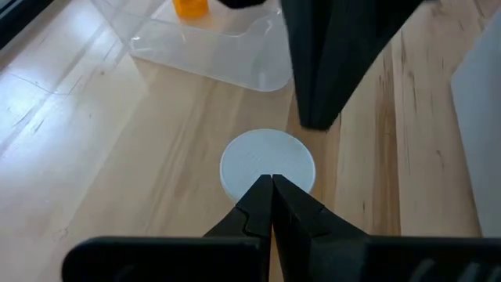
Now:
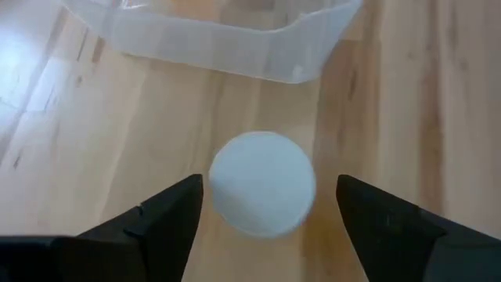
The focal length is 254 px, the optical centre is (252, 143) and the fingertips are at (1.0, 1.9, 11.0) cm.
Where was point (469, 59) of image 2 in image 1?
[415, 72]
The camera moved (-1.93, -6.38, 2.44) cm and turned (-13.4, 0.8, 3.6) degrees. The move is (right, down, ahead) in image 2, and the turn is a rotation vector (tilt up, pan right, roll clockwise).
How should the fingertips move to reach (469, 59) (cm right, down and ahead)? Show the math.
In image 1: (415, 72)
Lens distortion: small
With the camera's turn undone = (415, 72) rotated by (13.4, -0.8, -3.6) degrees = (420, -8)
Disparity in y = -8 - 59 = -67 px
Pixels from centre = -8 - 143 = -151 px
Depth = (focal length * move down - pixels from centre * move ahead) / disparity = (254 * (-6.38) - (-151) * 2.44) / (-67) = (-1620.52 - (-368.44)) / (-67) = -1252.08 / (-67) = 18.7 cm
Right of the camera ~ 16.2 cm
Down from the camera ~ -6.2 cm
From the fingertips = (right, down, depth) - fingertips = (16.2, -6.2, 18.7) - (1.0, 1.9, 11.0) = (15.2, -8.1, 7.7) cm
Between the fingers? no
